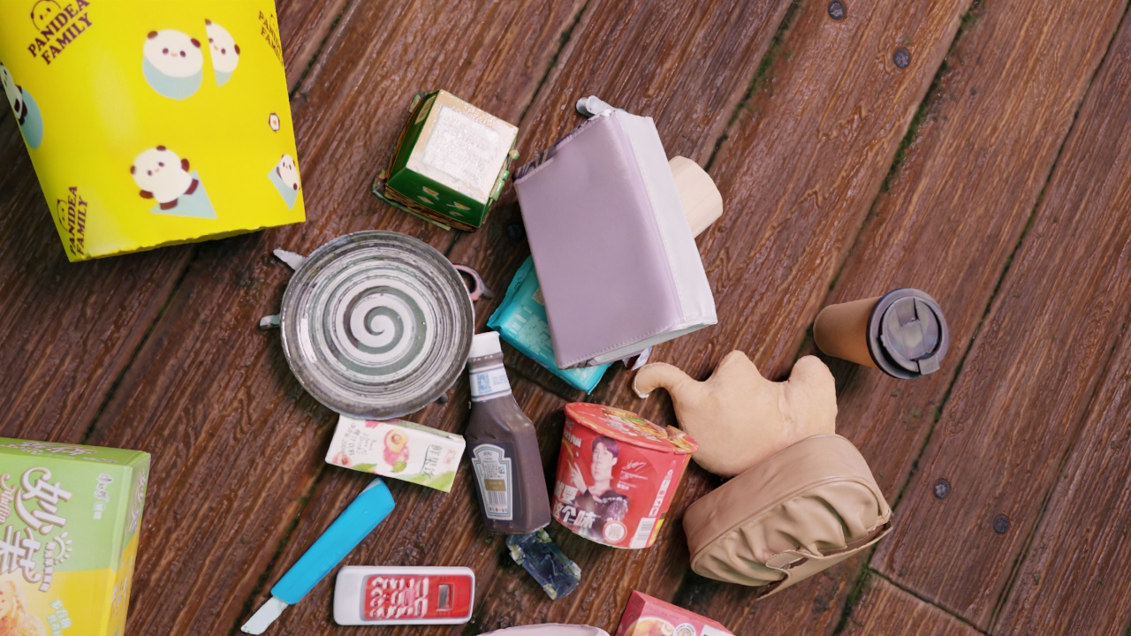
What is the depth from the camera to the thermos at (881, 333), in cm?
86.2
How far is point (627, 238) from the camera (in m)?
0.68
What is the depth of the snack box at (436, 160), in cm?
76.1
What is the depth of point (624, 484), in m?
0.74
